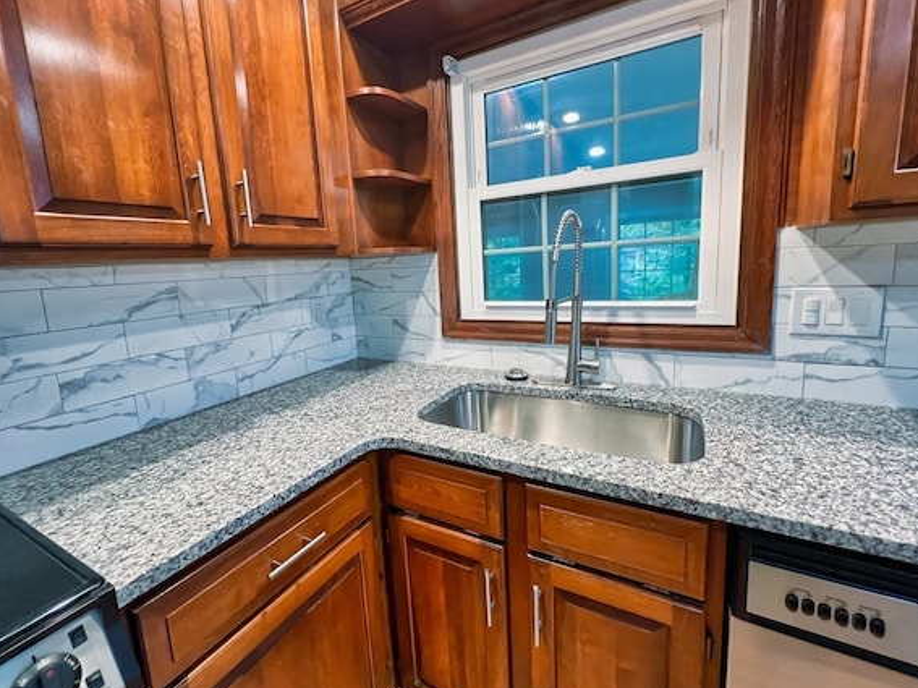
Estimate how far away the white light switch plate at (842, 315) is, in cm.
106.6
